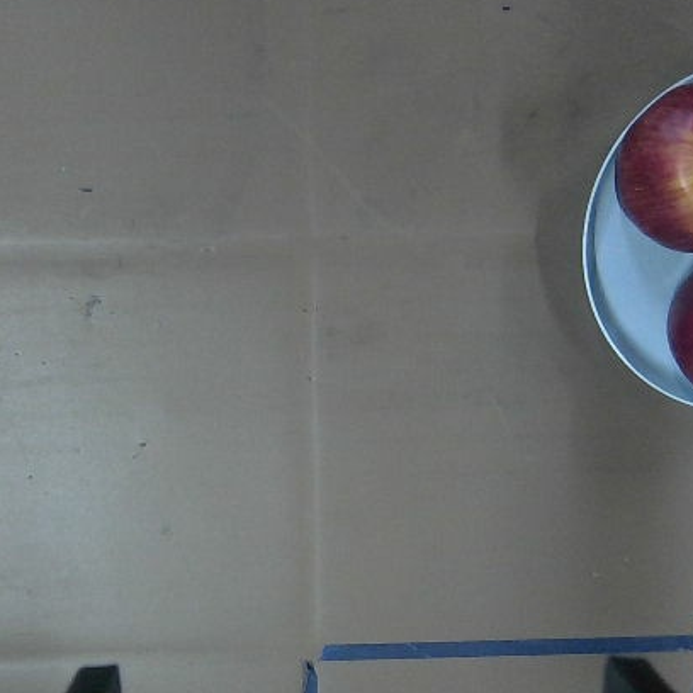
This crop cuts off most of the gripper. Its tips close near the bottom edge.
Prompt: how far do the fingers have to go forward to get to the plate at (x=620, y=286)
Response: 0.275 m

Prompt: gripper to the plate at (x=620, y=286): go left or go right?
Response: right

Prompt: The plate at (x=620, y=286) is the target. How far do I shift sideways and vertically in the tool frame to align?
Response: right 0.158 m, then up 0.090 m

